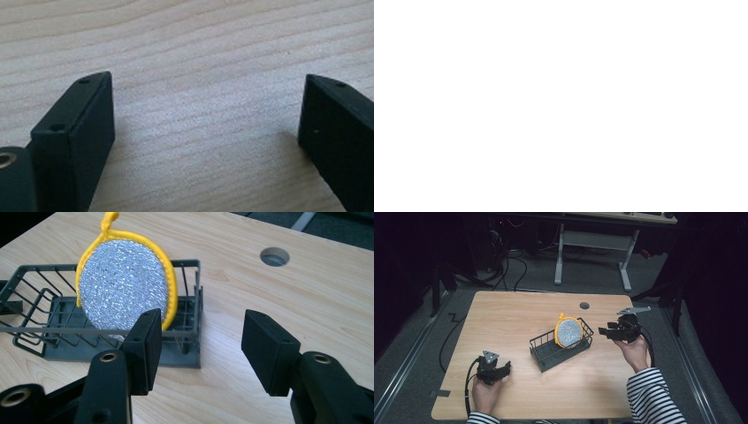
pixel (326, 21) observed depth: 13 centimeters
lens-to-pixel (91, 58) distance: 12 centimeters
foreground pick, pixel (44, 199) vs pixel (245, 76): pixel (44, 199)
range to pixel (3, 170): 6 centimeters
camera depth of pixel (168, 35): 13 centimeters
